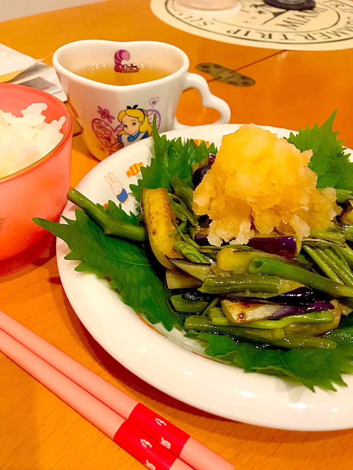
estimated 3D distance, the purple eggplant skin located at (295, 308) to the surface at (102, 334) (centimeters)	9.3
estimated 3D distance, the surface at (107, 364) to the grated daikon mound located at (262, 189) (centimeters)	11.4
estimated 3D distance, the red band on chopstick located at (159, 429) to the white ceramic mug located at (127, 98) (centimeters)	19.6
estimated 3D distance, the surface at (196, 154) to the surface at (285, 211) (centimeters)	9.7
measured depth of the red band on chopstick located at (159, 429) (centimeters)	23.2
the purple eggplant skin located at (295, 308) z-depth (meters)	0.263
